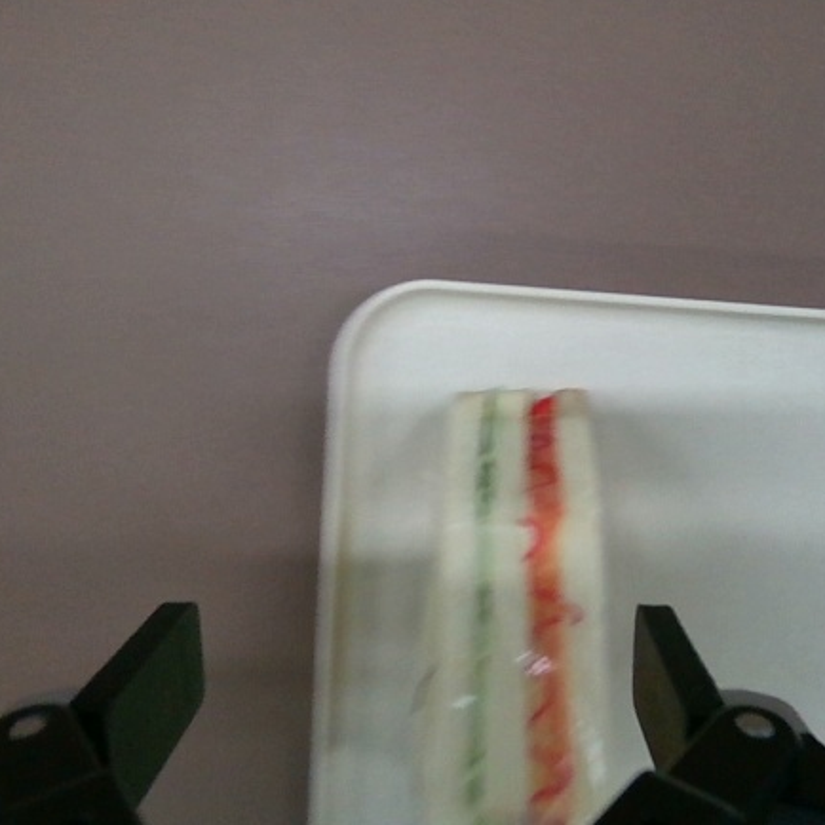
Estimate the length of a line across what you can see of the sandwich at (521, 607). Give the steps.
Real size ~ 5.0 cm
Edges: (430, 607), (603, 607)
Size in pixels = 603 - 430 = 173 px
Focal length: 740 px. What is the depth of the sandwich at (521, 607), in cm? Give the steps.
Depth = focal length * real size / size in pixels = 740 * 5.0 / 173 = 21.4 cm
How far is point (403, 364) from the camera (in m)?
0.274
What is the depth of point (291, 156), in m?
0.270
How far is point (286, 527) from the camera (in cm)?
28.3
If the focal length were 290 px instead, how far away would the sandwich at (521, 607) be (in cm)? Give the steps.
Depth = focal length * real size / size in pixels = 290 * 5.0 / 173 = 8.4 cm
